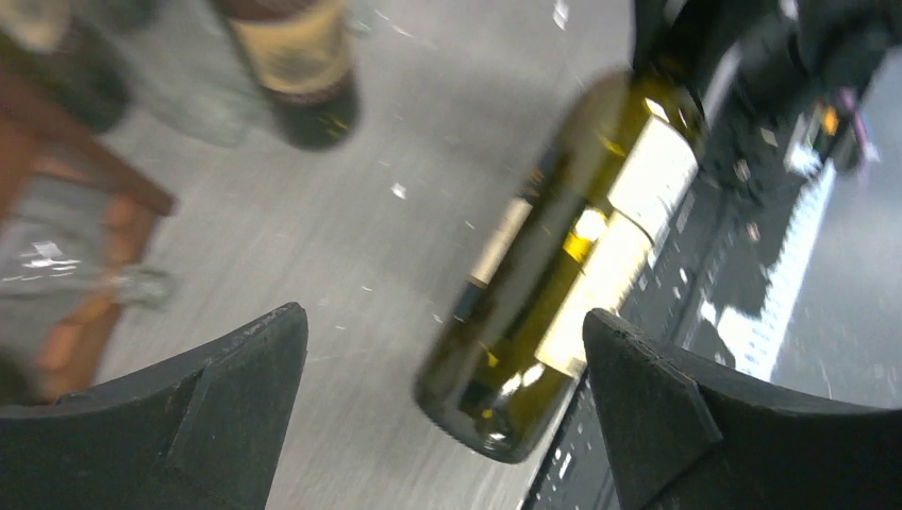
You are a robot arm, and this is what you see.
How much is the width of the wine bottle near (568, 249) in m? A rough figure will do. Just the number.
0.07
Estimate the distance from the camera to the wine bottle near (568, 249). Give it in m. A rough figure will do. Just the number.
0.22
Before I go further, how long is the wine bottle near (568, 249) in m? A rough figure will do. Just the number.
0.21
Which is closer to the camera if you compare the pale printed label near (615, 262) and the labelled bottle near (54, 50)?
pale printed label
